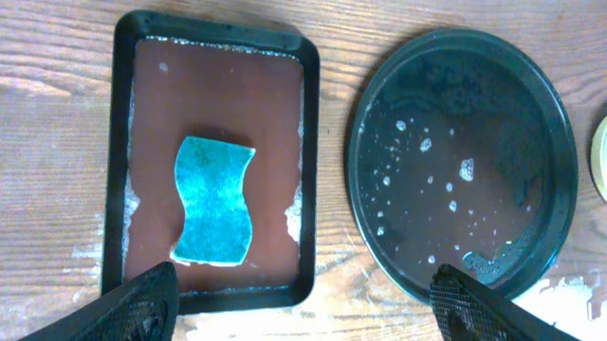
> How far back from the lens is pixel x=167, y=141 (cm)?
~30.2 centimetres
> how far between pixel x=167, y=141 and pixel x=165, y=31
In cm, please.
~10.6 centimetres
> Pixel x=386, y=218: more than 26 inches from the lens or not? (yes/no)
No
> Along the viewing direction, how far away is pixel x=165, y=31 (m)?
~0.297 metres
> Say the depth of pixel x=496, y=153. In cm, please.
~41.8 centimetres
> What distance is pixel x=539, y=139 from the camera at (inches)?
~17.4 inches
